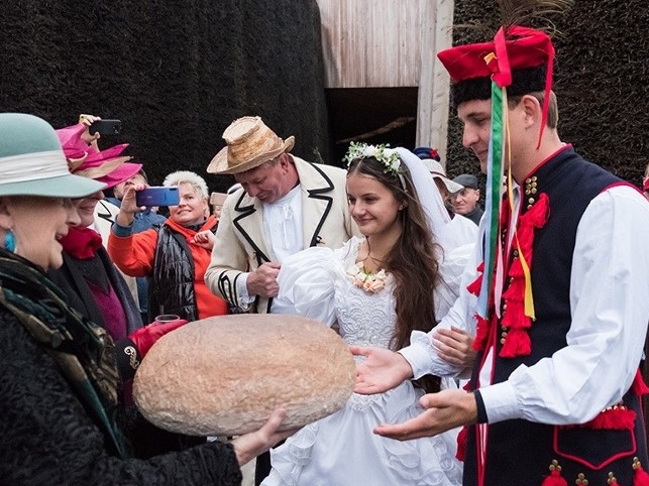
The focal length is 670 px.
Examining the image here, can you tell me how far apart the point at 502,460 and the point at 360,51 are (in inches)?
601

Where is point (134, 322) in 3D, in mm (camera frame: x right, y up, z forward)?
(-831, -347, 2940)

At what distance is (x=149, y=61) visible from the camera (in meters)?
9.06

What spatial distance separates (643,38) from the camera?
6.06 metres

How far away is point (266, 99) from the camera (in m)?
13.3

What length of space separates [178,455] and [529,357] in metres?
0.93

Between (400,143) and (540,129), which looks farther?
(400,143)

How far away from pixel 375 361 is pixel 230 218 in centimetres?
175

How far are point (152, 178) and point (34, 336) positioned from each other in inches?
320

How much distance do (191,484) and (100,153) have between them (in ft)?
5.44

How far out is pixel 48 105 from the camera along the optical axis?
677 cm

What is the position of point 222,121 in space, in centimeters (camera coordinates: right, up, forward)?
(-173, 206, 1134)

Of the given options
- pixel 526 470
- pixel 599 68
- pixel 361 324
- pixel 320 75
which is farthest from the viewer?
pixel 320 75

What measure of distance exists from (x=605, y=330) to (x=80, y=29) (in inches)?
285

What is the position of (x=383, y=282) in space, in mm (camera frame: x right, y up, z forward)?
(240, -163, 2738)

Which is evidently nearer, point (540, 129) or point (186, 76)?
point (540, 129)

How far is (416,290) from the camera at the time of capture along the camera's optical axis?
269 centimetres

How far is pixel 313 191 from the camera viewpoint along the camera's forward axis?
3.63m

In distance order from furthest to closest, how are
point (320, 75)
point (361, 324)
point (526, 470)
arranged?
point (320, 75)
point (361, 324)
point (526, 470)

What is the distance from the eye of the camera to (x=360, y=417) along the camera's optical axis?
262 cm

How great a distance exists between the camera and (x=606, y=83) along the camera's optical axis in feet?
20.5

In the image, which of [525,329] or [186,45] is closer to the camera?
[525,329]

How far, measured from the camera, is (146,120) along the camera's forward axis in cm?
897
